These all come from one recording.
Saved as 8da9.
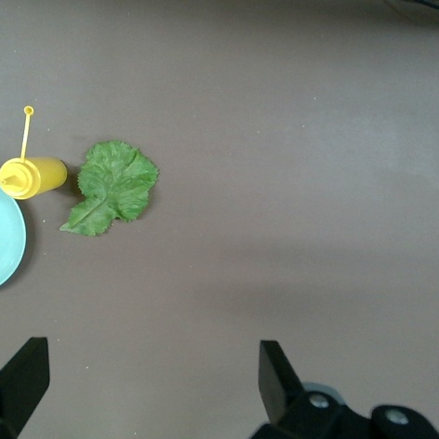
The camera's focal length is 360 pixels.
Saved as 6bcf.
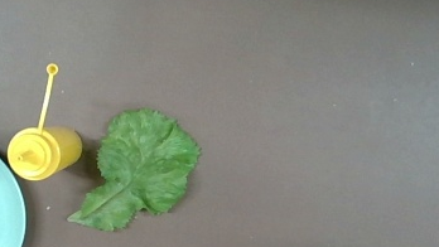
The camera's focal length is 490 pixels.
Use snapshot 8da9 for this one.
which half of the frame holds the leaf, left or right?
left
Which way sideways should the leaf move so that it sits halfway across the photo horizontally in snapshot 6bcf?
right
